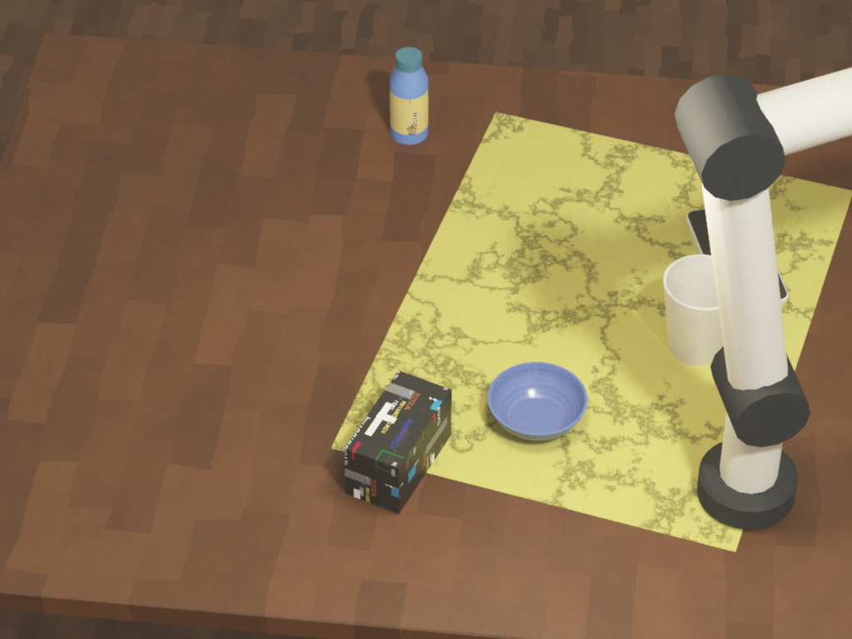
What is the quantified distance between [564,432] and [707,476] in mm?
154

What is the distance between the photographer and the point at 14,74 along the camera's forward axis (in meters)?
4.023

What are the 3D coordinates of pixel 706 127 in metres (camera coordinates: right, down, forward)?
(0.239, -0.163, 2.138)

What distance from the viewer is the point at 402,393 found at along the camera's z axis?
2.526 m

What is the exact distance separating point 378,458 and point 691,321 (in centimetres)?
36.9

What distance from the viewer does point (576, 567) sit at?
96.82 inches

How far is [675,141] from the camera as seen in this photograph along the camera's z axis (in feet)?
9.518

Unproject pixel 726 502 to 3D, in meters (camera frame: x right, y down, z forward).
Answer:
(0.296, 0.180, 2.473)

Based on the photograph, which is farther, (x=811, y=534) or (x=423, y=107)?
(x=423, y=107)

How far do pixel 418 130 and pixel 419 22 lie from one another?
125.9cm

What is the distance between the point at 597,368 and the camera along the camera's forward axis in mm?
2648

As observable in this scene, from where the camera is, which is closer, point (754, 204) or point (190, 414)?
point (754, 204)

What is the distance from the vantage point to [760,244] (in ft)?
7.327

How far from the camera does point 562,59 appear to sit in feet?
13.280

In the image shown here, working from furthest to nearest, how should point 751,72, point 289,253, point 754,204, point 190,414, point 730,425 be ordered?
point 751,72 → point 289,253 → point 190,414 → point 730,425 → point 754,204

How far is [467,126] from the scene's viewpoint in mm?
2921

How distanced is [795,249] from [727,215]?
59.1 cm
